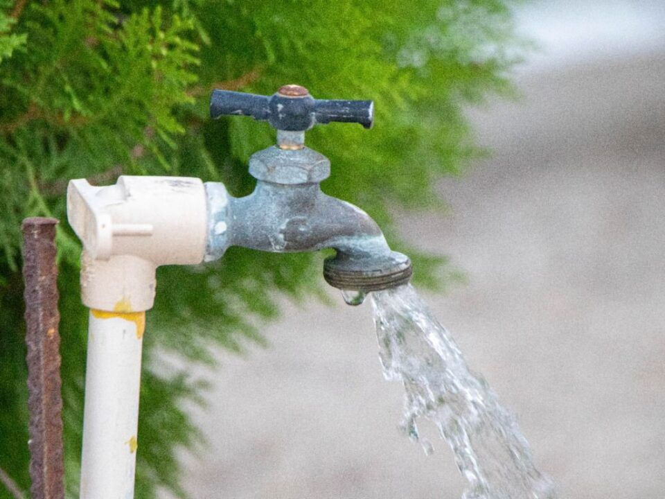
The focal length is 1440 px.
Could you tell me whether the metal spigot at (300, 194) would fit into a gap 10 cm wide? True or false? true
